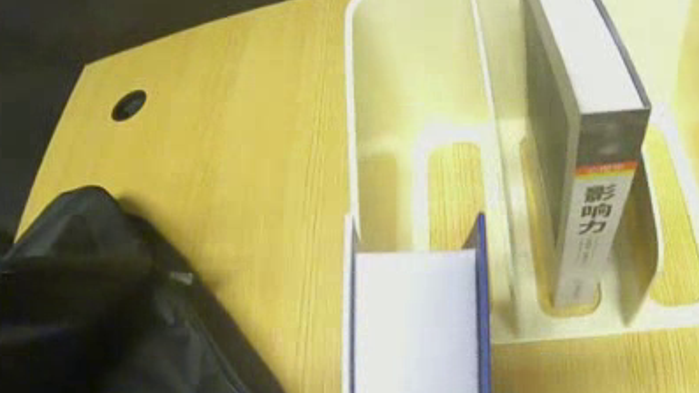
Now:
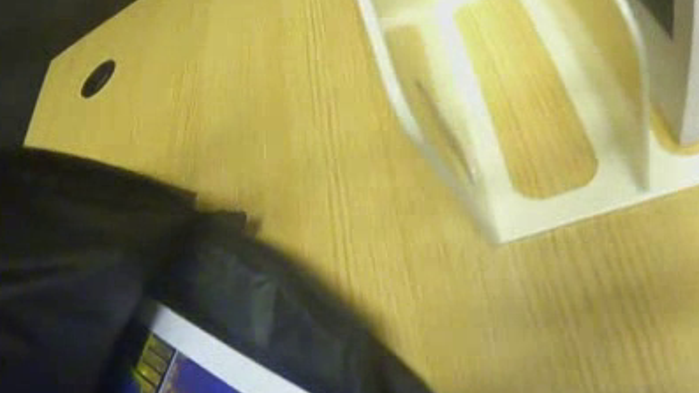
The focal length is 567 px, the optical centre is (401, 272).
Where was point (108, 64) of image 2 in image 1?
[139, 93]
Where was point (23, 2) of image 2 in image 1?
[76, 13]
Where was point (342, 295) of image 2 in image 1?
[292, 355]
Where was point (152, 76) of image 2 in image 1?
[177, 119]
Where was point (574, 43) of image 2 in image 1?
[508, 198]
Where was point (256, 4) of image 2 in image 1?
[278, 82]
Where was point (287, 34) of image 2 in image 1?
[297, 124]
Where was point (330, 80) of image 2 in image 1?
[320, 180]
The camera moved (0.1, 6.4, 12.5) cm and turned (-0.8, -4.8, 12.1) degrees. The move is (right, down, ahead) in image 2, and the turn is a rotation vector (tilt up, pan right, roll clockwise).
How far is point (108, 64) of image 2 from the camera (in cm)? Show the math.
Match in image 1: (139, 93)
Lens distortion: too large to triangulate
Estimated depth ≈ 53.1 cm
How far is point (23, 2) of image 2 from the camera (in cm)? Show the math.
Match in image 1: (76, 13)
Lens distortion: too large to triangulate
Estimated depth ≈ 49.5 cm
